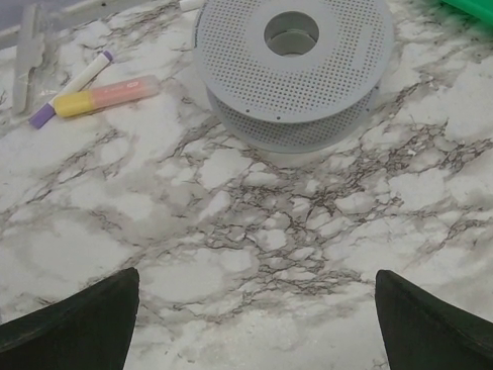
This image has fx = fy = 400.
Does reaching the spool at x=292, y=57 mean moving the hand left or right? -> Right.
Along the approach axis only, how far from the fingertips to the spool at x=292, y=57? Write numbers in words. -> Thirty-one centimetres.
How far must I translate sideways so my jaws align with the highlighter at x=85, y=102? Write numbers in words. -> Twenty-one centimetres left.
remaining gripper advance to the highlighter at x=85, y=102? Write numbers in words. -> Thirty-one centimetres.
